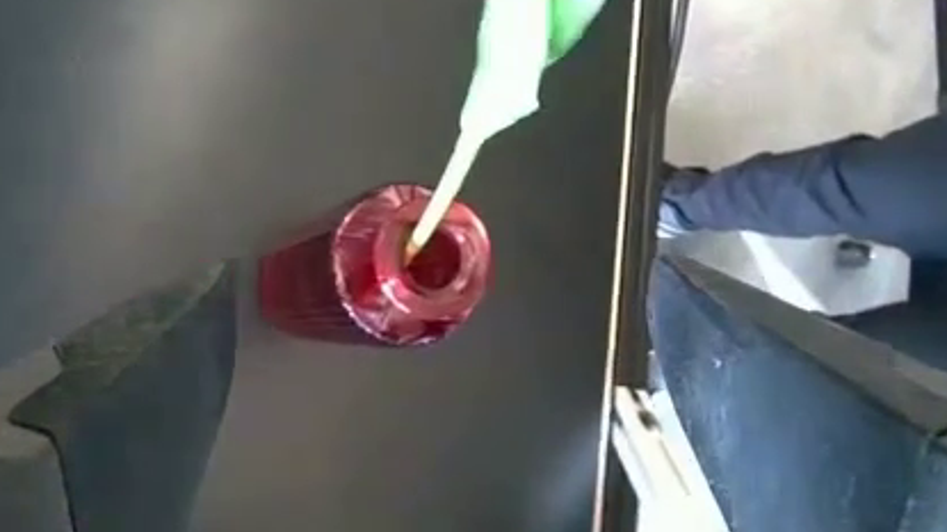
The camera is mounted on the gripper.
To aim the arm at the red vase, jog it 23 millimetres to the left and 56 millimetres down.
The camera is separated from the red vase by 220 millimetres.
